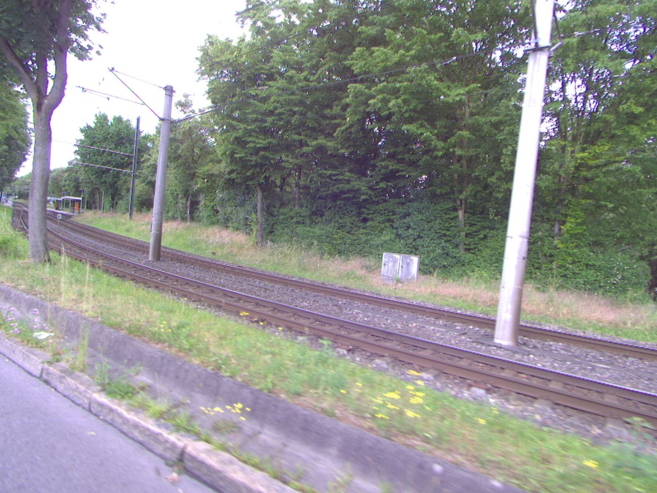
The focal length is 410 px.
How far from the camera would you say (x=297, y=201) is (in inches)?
930

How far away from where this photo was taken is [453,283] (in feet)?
56.4

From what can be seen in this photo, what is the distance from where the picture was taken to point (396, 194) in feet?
70.0

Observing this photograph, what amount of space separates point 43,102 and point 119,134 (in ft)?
165

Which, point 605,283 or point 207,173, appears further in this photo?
point 207,173

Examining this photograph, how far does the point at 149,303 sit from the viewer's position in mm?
6284

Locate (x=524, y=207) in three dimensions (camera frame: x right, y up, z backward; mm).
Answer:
(3701, 710, -7592)

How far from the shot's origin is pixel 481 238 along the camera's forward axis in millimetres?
17209

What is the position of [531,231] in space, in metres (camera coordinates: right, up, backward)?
(3.87, 0.28, -7.67)

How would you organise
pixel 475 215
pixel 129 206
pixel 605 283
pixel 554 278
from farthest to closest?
pixel 129 206 → pixel 475 215 → pixel 554 278 → pixel 605 283

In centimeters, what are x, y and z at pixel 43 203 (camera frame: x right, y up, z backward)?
(-569, 83, -825)

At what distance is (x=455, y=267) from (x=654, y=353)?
9.39m

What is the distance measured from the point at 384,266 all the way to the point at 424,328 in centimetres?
884

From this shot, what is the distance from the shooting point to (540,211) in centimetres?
1561

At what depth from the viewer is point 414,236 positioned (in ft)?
61.4

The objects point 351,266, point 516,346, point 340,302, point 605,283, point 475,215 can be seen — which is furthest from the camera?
point 351,266

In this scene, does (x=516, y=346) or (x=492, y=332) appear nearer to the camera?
(x=516, y=346)

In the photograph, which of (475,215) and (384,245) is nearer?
(475,215)

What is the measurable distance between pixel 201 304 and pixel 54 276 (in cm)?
255

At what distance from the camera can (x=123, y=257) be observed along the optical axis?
17.6 metres

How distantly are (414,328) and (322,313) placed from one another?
215 cm

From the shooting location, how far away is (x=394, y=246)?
19.3 m

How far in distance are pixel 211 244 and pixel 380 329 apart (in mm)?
19057
